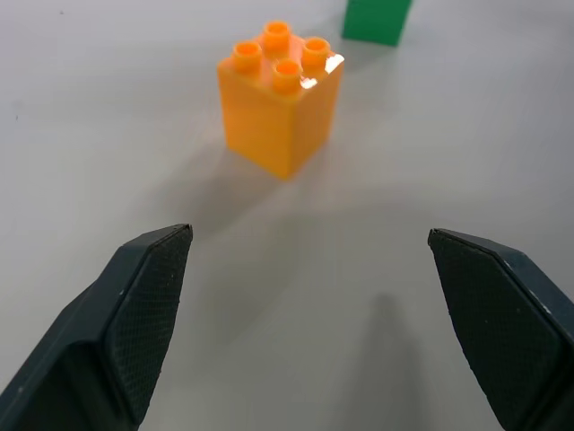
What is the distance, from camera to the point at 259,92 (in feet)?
0.384

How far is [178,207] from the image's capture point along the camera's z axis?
128 mm

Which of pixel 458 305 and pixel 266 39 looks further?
pixel 266 39

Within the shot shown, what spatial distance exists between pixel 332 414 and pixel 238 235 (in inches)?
2.40

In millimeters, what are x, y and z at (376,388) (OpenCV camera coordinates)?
(24, 45, 93)

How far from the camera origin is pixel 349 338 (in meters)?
0.101

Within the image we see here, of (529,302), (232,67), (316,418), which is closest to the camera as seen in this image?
(529,302)

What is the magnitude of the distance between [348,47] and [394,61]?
0.026 metres

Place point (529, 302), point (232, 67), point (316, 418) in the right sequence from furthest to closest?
point (232, 67) → point (316, 418) → point (529, 302)

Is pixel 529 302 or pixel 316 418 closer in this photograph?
pixel 529 302

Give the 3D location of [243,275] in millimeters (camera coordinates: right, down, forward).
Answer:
(-14, 18, 110)

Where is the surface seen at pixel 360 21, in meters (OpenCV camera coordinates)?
(0.038, -0.102, 0.182)

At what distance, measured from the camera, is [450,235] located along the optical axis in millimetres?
93

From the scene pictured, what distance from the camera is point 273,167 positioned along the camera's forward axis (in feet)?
0.451

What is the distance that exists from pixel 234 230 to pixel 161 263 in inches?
1.82

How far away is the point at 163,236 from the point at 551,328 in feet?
0.263

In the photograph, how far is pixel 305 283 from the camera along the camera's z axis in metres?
0.110

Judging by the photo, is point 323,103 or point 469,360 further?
point 323,103

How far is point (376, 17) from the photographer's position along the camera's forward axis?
17.8cm

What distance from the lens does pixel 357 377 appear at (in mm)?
95

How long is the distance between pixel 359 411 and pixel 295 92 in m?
0.095

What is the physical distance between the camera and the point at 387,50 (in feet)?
0.598
